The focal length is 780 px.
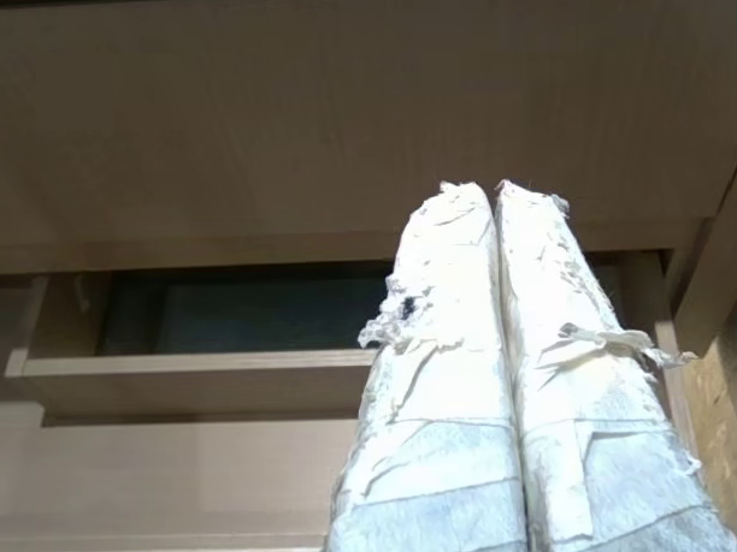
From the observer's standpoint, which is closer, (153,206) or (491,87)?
(491,87)

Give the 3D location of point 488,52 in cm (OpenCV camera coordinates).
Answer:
(8.7, -16.4, 55.9)

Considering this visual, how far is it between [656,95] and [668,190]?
128 millimetres

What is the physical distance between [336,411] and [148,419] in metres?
0.23

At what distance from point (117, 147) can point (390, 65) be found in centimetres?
24.7

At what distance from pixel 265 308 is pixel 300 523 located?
1.023 feet

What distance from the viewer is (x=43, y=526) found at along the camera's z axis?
0.89 meters

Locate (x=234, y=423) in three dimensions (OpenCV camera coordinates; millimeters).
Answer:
(-157, 173, 935)

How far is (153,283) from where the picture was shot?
1.11 m

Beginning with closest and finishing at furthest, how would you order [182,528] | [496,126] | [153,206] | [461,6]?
[461,6], [496,126], [153,206], [182,528]

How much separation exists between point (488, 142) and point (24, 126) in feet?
1.23

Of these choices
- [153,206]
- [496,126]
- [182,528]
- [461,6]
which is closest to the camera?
[461,6]

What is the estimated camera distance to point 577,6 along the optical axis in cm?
52.0

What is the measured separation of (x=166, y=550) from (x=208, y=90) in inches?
14.84

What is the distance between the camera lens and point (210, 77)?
0.59 meters

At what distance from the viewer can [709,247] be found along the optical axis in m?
0.76

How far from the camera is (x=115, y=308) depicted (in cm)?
108.9

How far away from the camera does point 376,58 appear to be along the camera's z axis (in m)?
0.57

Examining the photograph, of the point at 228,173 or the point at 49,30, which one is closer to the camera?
the point at 49,30

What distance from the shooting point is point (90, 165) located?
68.1cm

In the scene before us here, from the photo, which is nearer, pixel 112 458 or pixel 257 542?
pixel 257 542

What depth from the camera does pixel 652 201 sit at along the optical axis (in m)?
0.70

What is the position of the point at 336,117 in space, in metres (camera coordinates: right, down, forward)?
(-0.025, -0.128, 0.621)
